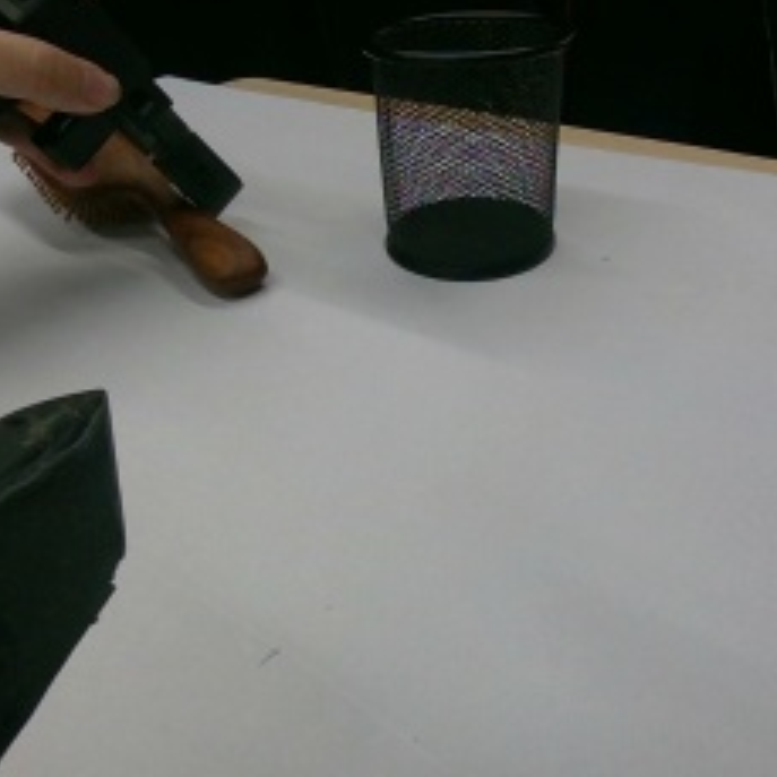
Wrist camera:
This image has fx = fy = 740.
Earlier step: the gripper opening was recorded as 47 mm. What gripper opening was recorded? The recorded gripper opening was 47 mm.
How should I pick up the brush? Grip it by the wooden handle.
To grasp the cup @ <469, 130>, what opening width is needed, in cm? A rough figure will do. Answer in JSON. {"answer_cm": 8}
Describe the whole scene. A white tabletop holds a wooden brush and a black mesh container that looks empty. A hand with a black gripper is over the brush at the upper left, and a dark object juts in from the left edge. The background is dark.
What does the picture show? A hand-held black gripper is at a wooden brush on a white surface, with a black mesh holder nearby.
